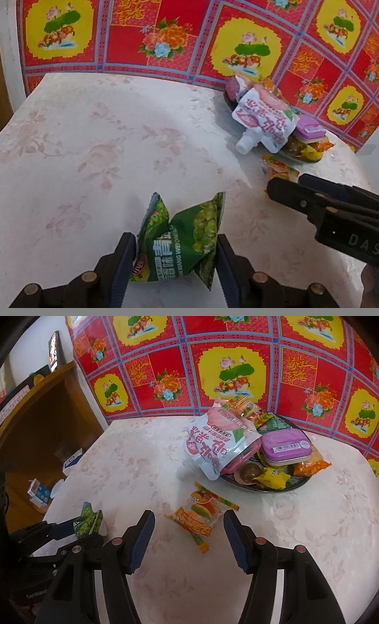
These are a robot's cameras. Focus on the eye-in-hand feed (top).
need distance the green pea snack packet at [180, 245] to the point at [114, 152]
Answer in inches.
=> 4.3
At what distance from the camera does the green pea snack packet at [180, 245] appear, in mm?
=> 97
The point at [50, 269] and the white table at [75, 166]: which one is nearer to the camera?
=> point at [50, 269]
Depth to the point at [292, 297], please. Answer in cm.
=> 6.0
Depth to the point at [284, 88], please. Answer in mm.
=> 344
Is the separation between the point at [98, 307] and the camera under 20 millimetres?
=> nope
